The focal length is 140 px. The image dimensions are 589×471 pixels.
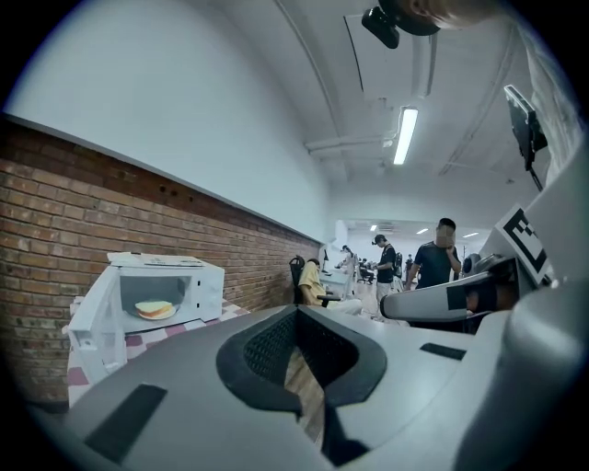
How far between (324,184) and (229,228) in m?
2.49

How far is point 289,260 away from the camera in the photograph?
79.91 inches

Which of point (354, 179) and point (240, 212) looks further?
point (354, 179)

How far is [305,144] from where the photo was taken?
6.318 ft

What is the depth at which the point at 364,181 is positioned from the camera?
3.03 meters

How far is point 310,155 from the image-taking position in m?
2.14

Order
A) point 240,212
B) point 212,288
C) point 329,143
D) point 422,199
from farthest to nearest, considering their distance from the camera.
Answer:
point 422,199, point 329,143, point 240,212, point 212,288

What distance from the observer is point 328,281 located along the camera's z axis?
2.24 metres

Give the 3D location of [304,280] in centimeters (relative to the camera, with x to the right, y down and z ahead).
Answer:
(9.6, 45.4, 141.7)

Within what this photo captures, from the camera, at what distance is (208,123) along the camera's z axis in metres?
0.64

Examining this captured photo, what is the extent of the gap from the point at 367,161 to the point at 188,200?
123.68 inches

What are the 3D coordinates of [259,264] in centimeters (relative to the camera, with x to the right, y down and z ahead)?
(-37.7, 29.1, 142.1)

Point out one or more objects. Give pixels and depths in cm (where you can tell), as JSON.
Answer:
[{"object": "food", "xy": [154, 309]}, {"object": "microwave", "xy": [169, 275], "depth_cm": 40.6}]

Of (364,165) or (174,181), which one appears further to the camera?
(364,165)

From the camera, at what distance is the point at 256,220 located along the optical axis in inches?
53.06

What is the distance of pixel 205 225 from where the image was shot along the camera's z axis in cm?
87.7

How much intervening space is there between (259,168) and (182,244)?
859 millimetres

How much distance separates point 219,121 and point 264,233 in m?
1.07
